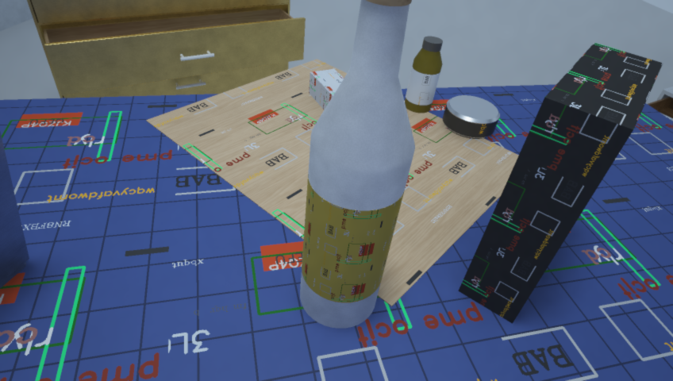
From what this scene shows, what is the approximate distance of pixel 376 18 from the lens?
24.9cm

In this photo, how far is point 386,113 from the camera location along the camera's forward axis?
11.02 inches

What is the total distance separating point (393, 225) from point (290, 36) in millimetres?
1373

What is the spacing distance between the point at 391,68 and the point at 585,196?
181mm

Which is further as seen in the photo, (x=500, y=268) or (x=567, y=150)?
(x=500, y=268)

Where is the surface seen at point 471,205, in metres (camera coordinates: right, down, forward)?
(0.173, 0.020, 0.563)

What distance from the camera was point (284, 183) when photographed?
1.839ft

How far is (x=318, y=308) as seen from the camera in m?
0.397

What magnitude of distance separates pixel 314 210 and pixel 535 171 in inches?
6.89

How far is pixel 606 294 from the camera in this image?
0.473 metres

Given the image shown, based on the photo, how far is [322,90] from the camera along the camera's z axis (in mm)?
699

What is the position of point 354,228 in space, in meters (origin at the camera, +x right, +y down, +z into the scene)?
(0.013, 0.028, 0.323)

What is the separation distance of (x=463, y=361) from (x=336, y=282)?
0.142 m

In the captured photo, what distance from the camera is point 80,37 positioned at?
1.405 m

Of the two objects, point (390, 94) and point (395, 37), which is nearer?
point (395, 37)

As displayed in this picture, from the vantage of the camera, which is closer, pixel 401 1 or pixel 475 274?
pixel 401 1

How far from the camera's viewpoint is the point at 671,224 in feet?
1.889
